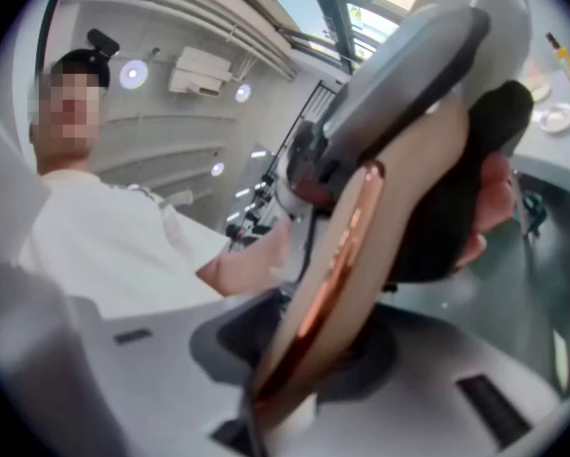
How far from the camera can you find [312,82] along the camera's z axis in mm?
4018

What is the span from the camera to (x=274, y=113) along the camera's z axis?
5.255 meters

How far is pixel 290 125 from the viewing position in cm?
521.1

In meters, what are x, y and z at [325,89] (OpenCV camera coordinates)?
(1.382, -4.906, 3.940)

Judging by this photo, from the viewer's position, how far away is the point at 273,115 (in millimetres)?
5317

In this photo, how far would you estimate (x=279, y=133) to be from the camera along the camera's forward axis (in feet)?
18.323

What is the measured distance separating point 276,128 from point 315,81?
2424 millimetres

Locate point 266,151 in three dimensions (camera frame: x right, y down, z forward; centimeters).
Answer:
(-86.4, -348.6, 626.1)

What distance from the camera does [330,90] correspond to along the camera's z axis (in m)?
3.872

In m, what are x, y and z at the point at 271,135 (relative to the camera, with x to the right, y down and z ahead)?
(-0.620, -4.022, 5.790)

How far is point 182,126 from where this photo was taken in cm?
413.9

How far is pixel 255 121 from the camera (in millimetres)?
5798

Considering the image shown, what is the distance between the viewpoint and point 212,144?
19.756 feet
